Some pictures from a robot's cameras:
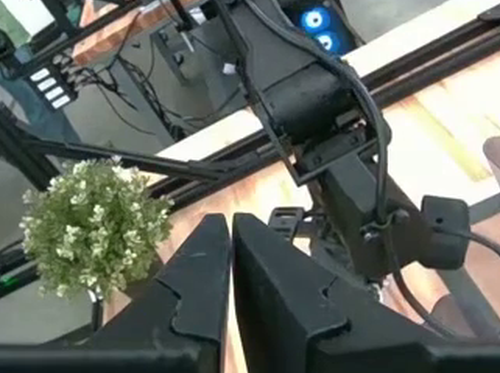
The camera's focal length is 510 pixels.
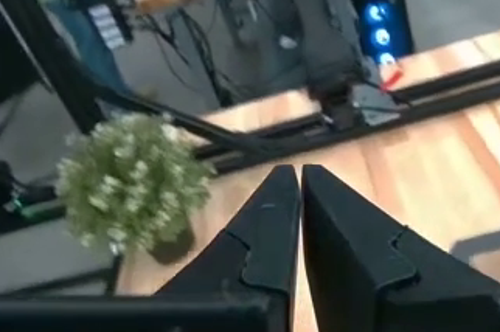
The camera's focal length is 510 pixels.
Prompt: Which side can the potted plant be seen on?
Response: left

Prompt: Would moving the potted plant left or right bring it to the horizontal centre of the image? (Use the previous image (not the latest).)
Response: right

